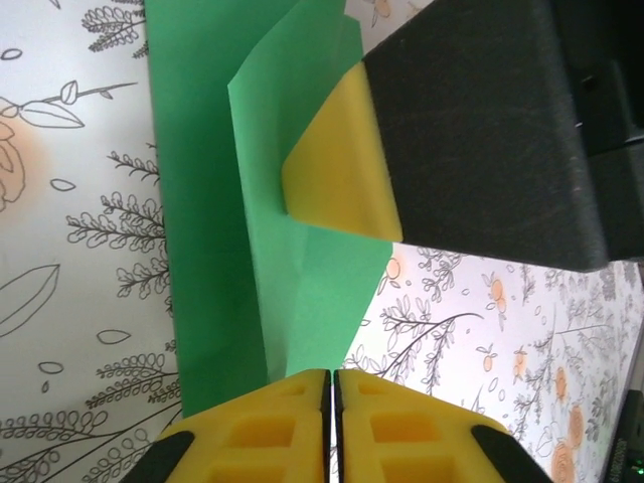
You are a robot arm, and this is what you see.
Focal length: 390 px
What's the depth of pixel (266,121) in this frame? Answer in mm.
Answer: 105mm
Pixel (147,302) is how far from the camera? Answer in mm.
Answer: 98mm
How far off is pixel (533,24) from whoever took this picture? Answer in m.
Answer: 0.064m
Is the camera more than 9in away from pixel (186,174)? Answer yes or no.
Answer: no
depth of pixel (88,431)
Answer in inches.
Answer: 3.4in
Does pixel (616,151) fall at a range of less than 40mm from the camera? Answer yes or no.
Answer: no
